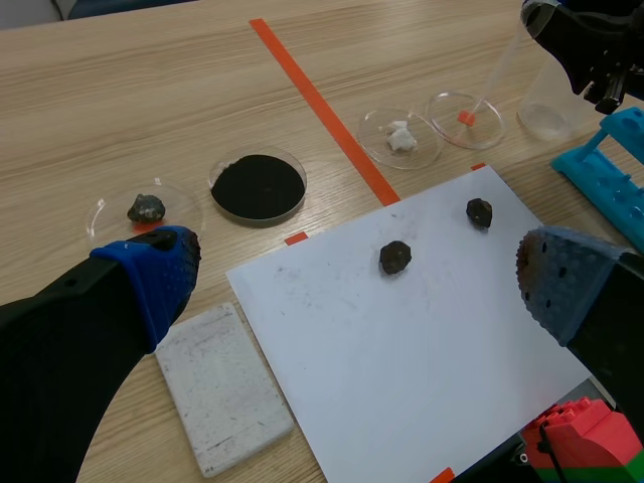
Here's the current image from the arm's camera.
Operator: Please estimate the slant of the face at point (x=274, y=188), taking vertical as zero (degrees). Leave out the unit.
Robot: 88
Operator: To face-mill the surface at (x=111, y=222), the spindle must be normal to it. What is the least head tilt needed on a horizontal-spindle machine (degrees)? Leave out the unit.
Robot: 88
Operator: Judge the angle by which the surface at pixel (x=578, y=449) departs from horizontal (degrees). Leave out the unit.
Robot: 80
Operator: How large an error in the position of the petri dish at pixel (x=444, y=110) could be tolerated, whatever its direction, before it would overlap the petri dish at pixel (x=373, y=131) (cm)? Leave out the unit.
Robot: 0.9
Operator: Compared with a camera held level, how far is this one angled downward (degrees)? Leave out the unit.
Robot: 57
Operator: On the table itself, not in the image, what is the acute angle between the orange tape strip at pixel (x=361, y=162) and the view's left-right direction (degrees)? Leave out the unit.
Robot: 61
